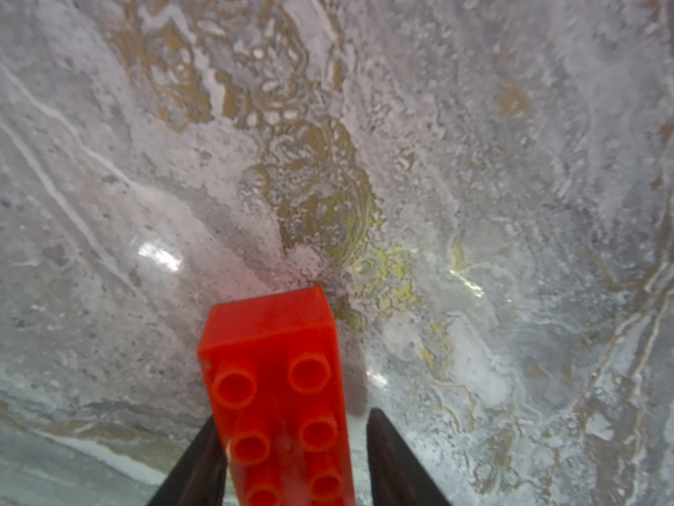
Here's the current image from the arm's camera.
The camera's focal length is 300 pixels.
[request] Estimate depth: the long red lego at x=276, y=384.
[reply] 68 millimetres
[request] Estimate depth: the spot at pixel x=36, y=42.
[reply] 56 millimetres
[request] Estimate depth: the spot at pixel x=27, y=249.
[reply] 66 millimetres
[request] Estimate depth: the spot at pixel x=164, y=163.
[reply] 68 millimetres
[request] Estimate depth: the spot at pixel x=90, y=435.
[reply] 85 millimetres
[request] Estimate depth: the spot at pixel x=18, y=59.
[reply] 56 millimetres
